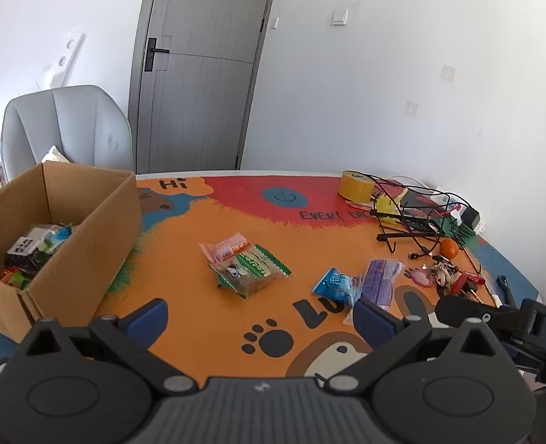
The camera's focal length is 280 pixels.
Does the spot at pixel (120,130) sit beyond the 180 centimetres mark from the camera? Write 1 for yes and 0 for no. 0
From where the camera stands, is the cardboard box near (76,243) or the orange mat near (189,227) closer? cardboard box
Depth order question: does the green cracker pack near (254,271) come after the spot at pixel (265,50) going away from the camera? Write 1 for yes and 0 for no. 0
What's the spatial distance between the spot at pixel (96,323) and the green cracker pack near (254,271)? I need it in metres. 0.237
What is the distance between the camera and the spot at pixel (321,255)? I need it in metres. 0.405
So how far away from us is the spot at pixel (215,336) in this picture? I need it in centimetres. 25.0
